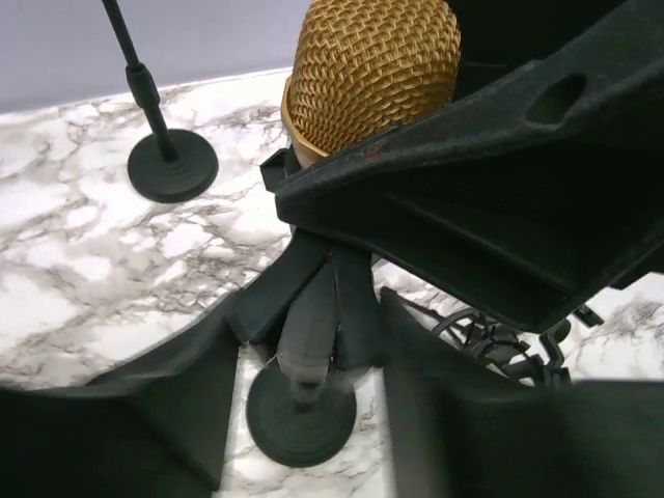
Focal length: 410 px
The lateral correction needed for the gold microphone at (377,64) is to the right.
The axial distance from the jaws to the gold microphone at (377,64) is 1.4cm.
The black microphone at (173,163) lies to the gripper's left.
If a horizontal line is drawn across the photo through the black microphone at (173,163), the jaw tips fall below it.
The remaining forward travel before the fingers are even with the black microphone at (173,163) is 32.8cm.
